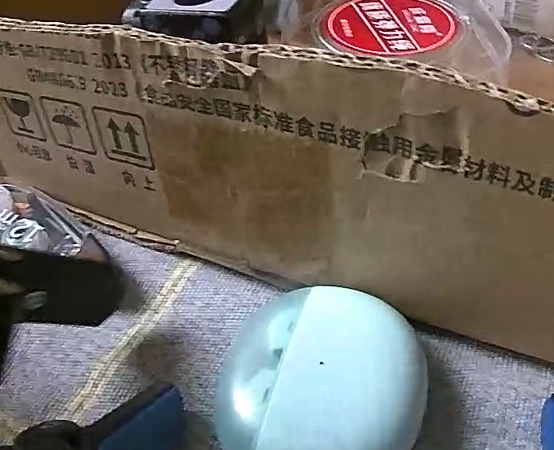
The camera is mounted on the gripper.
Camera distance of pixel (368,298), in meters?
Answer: The depth is 0.156 m.
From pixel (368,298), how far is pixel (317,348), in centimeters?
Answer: The distance is about 2.2 cm.
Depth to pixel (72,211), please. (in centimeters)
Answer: Estimated at 21.4 cm.
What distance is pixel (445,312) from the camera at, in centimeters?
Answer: 15.5 cm from the camera.
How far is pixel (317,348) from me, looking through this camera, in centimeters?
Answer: Depth: 14.2 cm.
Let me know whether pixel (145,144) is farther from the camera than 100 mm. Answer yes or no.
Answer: Yes
